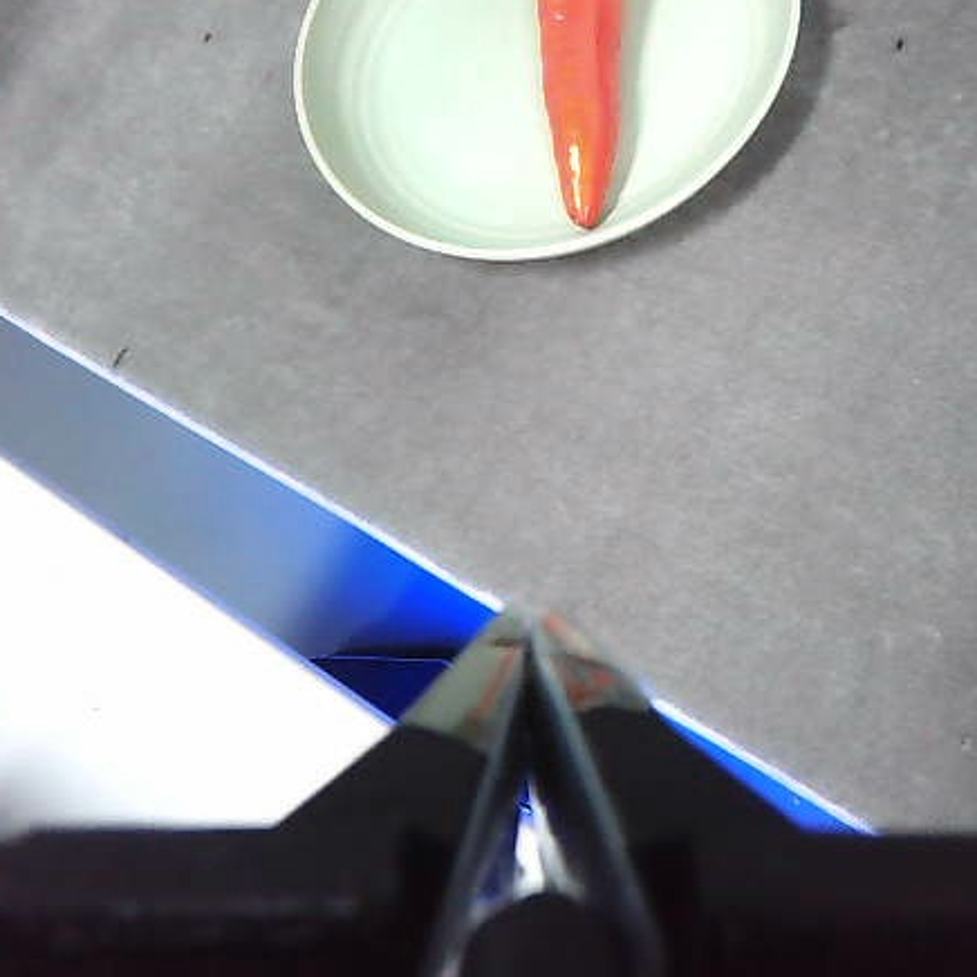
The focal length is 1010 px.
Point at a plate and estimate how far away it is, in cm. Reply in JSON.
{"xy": [415, 59], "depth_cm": 42.7}
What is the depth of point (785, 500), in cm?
33.5
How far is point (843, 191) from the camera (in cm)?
36.3
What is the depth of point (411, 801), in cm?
8.3
